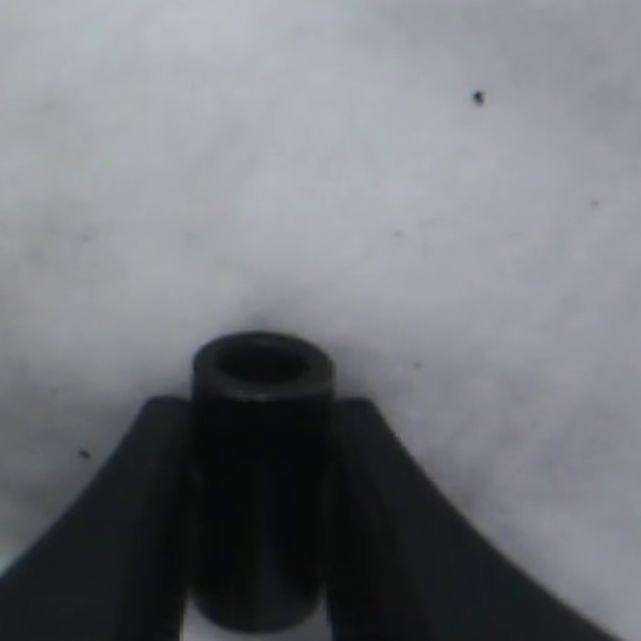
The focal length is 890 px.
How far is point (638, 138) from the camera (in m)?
0.109
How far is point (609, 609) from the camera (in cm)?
12.7
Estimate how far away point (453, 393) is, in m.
0.119
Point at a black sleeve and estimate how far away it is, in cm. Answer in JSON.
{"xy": [258, 493], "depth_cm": 10.2}
